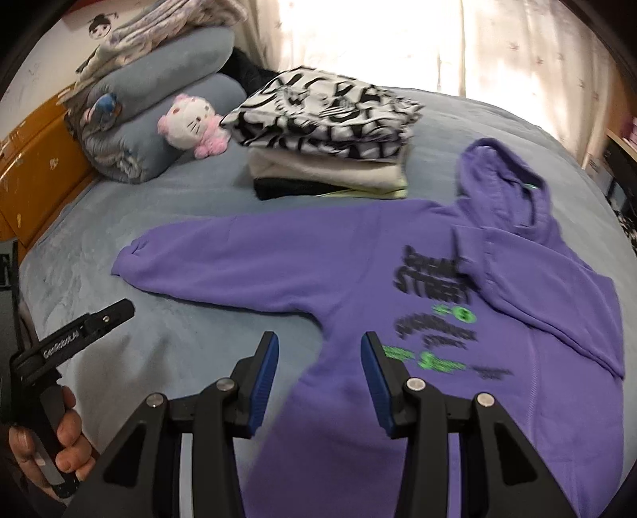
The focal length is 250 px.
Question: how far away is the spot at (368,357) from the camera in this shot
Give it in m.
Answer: Roughly 0.101 m from the viewpoint.

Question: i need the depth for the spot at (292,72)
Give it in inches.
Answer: Looks like 15.1 in.

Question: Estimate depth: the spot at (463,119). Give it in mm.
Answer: Depth: 583 mm.

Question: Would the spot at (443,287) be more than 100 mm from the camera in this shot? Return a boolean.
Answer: True

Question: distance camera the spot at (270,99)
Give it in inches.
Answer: I'd say 12.4 in.

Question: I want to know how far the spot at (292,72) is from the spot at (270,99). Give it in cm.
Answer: Close to 16.3 cm.

